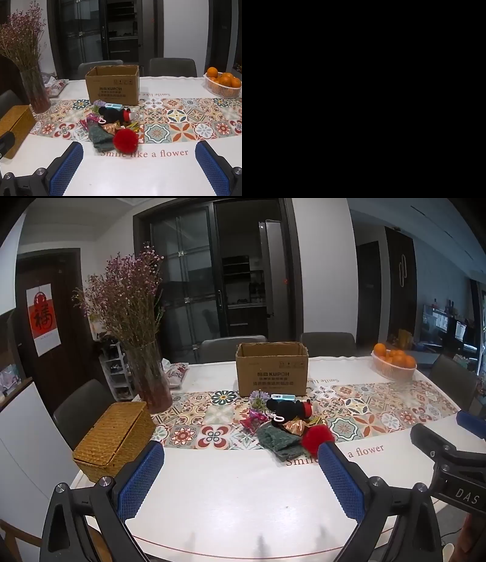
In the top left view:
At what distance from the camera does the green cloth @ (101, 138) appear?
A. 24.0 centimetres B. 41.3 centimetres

B.

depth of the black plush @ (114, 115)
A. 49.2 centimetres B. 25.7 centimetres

A.

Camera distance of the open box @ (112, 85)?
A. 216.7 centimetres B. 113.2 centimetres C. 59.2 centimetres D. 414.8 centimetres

C.

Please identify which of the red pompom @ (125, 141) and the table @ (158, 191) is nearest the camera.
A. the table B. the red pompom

A.

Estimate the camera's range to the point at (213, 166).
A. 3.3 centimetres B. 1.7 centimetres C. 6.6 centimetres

C.

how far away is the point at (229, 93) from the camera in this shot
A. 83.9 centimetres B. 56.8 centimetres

B.

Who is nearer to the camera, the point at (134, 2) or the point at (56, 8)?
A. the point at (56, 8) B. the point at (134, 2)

A.

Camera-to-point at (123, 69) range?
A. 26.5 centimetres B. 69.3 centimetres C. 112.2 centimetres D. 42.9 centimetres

B.

